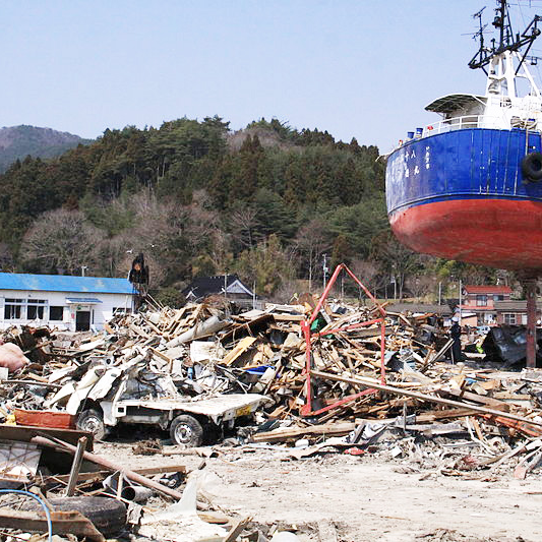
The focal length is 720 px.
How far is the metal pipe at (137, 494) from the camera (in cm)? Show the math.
Endpoints: (123, 489), (149, 498)
True span ≈ 27.5 cm
Apparent span = √((149 − 123)² + (498 − 489)²) = 28 px
Depth = focal length × true span / apparent span = 720 × 27.5 / 28 = 707.1 cm
